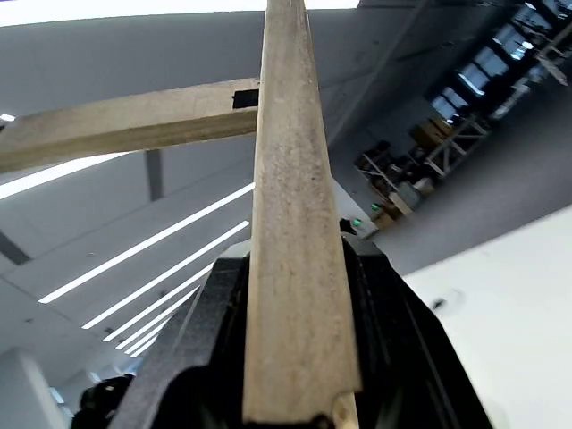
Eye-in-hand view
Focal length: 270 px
Estimate how far from the lens pixel [262, 354] is. (Unit: centimeters) Answer in a sentence. -> The distance from the camera to pixel [262, 354] comes out to 5.8 cm.
Tell me how far into the scene the crossbar at [135, 124] sits, measured from the camera. (Unit: centimeters) Answer in a sentence. -> The camera sees the crossbar at [135, 124] at a depth of 14.6 cm.
Estimate the distance from the camera to pixel [57, 138]. (Unit: centimeters) Answer in a sentence. -> Pixel [57, 138] has a depth from the camera of 15.2 cm.
Checking: how far is pixel [172, 113] from my camera right now, in centimeters? Answer in a sentence. -> Pixel [172, 113] appears at a camera distance of 14.6 cm.
How far away from the viewer does pixel [270, 204] sit, in centimeters? Answer in a sentence. -> The distance from the camera to pixel [270, 204] is 7.0 cm.
How far is the crossbar at [135, 124] to pixel [217, 110], in centimeters? Answer in a sentence. -> The direct distance between the crossbar at [135, 124] and pixel [217, 110] works out to 4.6 cm.
Pixel [262, 354] and pixel [270, 204]: distance, in centimeters? Answer in a sentence. -> Pixel [262, 354] and pixel [270, 204] are 3.5 cm apart.
Okay, how far behind pixel [271, 87] does pixel [217, 110] sit, in centimeters? Answer in a sentence. -> Along the optical axis, pixel [217, 110] lies beyond pixel [271, 87] by 4.9 cm.
